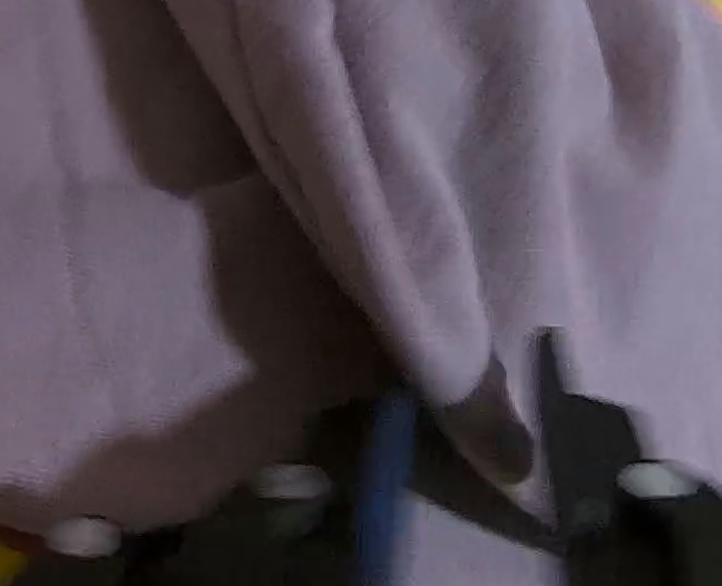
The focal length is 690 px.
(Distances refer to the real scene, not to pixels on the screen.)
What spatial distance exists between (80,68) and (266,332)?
2.51 inches

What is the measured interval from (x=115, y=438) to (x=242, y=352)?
0.091ft

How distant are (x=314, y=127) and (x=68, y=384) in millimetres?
60

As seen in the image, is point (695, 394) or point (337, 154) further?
point (695, 394)

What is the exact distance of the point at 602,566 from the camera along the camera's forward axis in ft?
0.230

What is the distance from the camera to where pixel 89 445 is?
104 mm

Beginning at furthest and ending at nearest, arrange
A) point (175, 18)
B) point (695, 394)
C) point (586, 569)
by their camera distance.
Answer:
point (695, 394) → point (175, 18) → point (586, 569)

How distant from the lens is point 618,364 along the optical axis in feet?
0.519

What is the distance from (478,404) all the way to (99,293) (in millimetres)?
66

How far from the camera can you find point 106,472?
4.06 inches

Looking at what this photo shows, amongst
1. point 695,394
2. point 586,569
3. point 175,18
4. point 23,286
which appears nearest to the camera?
point 586,569

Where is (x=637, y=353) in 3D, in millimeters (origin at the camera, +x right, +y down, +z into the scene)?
(69, 17, 164)

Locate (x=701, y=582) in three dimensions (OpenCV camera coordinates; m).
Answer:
(0.033, 0.031, 0.060)

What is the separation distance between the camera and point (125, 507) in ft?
0.336

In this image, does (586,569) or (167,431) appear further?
(167,431)

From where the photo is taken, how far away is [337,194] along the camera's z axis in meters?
0.111

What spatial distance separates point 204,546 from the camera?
7.3 cm

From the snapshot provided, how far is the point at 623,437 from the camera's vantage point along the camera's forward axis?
0.089m

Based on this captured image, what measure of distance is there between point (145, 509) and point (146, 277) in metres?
0.040

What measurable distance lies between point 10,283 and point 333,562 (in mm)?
71

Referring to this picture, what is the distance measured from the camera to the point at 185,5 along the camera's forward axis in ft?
0.408

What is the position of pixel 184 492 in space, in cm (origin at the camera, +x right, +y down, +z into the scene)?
(-2.9, 3.3, 10.7)

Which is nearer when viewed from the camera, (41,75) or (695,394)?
(41,75)
